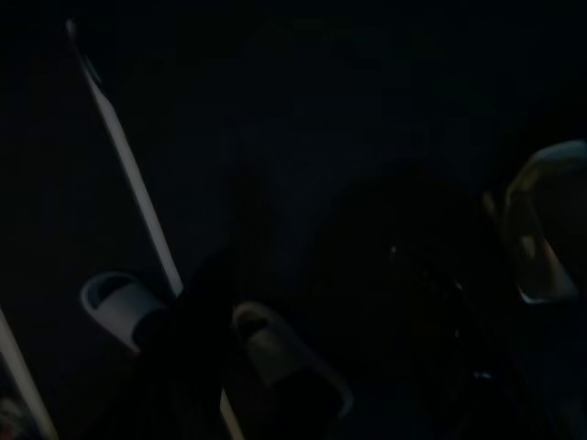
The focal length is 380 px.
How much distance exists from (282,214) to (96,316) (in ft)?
1.239

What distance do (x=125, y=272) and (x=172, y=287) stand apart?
9.4cm

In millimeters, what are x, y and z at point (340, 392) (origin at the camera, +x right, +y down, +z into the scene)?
(71, 283, 609)

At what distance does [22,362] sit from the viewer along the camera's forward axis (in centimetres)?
76.7

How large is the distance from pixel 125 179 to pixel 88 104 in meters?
0.131

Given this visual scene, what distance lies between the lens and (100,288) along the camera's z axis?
2.204 feet

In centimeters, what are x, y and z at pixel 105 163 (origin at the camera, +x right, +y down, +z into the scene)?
(-32.2, -9.4, 62.4)

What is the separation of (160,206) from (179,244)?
6.9 centimetres

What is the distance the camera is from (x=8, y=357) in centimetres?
77.0

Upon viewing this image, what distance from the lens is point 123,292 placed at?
2.074 feet

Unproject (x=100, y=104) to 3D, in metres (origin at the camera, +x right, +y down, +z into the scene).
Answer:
(-0.314, -0.185, 0.594)

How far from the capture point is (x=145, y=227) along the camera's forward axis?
2.065ft

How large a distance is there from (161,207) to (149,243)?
68 mm

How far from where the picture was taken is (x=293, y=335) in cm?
61.6

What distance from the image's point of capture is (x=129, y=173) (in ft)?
2.021

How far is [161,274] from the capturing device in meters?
0.638

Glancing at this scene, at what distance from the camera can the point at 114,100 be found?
0.587m
